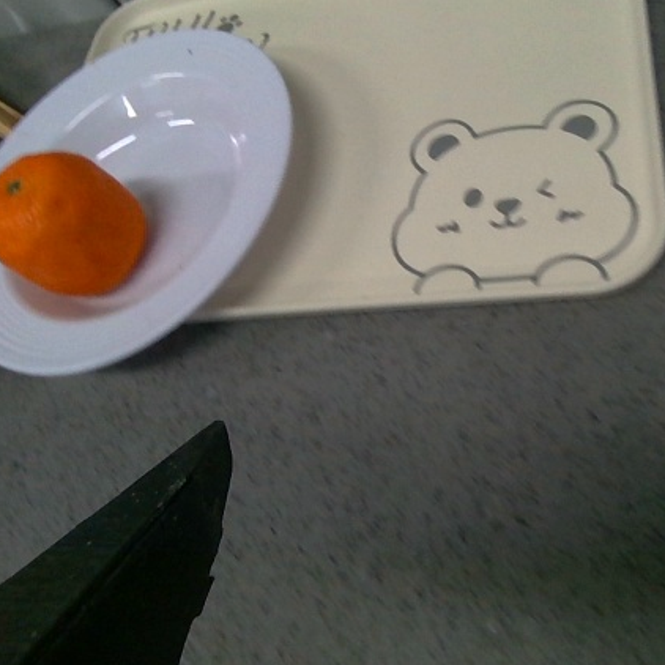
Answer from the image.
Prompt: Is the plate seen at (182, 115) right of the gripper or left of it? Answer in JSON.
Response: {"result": "left"}

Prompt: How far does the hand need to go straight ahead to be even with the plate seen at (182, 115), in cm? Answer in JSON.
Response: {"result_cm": 33}

